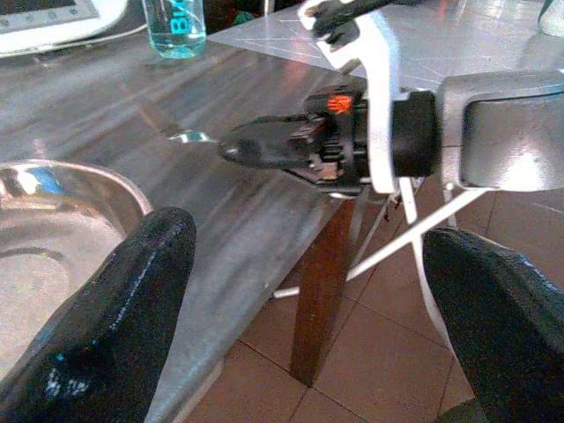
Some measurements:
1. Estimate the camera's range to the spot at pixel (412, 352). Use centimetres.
I'd estimate 90.1 cm.
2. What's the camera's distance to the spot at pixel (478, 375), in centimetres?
It's 7.6 cm away.
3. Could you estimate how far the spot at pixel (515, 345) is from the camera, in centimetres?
6.5 cm, roughly.
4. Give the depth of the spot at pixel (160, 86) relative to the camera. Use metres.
Close to 0.362 m.
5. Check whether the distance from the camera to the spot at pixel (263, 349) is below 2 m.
Yes.
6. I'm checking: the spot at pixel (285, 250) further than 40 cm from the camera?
No.
